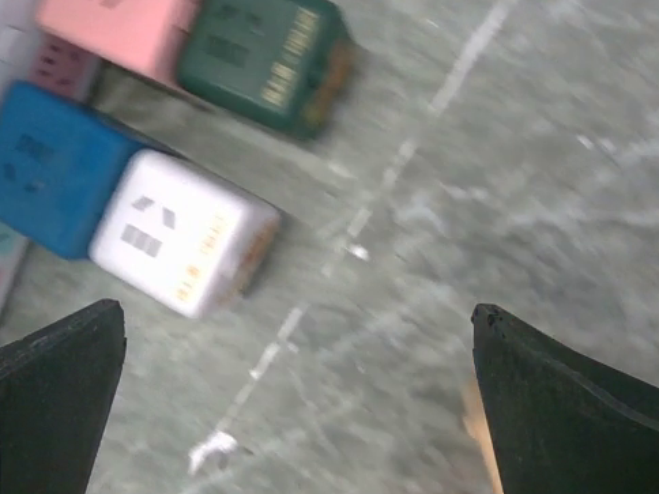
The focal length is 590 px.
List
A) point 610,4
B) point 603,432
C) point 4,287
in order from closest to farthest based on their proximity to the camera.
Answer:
1. point 603,432
2. point 610,4
3. point 4,287

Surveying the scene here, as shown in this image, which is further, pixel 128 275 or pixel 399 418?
pixel 399 418

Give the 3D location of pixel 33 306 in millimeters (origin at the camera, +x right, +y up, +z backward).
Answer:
(-163, -33, -322)

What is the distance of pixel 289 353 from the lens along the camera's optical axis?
30.9 cm

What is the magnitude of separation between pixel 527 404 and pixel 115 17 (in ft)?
0.714

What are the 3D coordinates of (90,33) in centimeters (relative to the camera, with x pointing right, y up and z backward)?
(-9.9, 8.9, -24.1)

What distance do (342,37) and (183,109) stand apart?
0.318 ft

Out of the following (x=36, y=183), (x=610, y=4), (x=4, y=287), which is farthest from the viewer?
(x=4, y=287)

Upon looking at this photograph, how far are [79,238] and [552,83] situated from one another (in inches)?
9.06

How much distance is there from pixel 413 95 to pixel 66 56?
16.8cm

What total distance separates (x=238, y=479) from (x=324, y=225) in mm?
145

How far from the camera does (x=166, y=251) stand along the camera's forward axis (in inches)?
9.79

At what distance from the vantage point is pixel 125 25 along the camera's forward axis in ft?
0.779

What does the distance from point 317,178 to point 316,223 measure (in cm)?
2.3

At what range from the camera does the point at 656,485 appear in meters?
0.067

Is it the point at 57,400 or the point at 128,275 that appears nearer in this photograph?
the point at 57,400

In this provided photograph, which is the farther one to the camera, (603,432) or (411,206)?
(411,206)

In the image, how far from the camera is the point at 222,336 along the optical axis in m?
0.312

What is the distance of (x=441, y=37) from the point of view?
0.948ft

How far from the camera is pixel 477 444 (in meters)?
0.298

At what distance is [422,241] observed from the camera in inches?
11.73

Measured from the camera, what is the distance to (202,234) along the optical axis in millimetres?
246

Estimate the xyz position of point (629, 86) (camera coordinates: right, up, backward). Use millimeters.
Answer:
(143, 77, -283)
